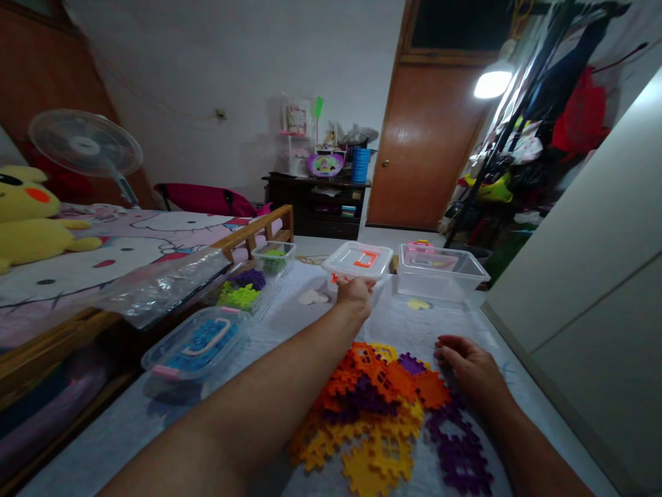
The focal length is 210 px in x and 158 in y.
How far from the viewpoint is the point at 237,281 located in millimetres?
544

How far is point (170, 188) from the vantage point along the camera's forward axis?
4.353ft

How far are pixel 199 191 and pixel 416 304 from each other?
1353 millimetres

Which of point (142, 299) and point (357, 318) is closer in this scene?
point (357, 318)

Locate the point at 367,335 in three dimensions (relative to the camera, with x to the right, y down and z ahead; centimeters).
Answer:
(7.4, 23.2, 43.1)

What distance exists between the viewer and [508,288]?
1011 mm

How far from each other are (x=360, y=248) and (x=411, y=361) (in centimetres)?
36.4

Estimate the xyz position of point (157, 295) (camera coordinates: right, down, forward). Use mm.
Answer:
(-328, 119, 428)

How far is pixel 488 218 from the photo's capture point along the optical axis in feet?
6.167

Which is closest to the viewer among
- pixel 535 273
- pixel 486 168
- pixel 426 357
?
pixel 426 357

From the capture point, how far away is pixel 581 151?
1.183m

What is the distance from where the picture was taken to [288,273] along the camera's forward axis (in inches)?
25.32

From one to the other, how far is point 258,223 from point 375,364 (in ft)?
2.329

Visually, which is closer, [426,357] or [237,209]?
[426,357]

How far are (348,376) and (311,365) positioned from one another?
9.5 cm

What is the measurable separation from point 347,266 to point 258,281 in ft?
0.735

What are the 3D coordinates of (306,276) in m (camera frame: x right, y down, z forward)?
(-0.071, 0.105, 0.626)

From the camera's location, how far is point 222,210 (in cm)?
132.7

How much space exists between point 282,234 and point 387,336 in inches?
34.94

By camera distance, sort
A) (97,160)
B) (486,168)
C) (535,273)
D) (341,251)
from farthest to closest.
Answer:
(97,160) → (486,168) → (535,273) → (341,251)

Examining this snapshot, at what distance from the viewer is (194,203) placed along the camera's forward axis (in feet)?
4.383

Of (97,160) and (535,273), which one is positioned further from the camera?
(97,160)

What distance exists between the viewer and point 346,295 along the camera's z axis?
0.347 metres
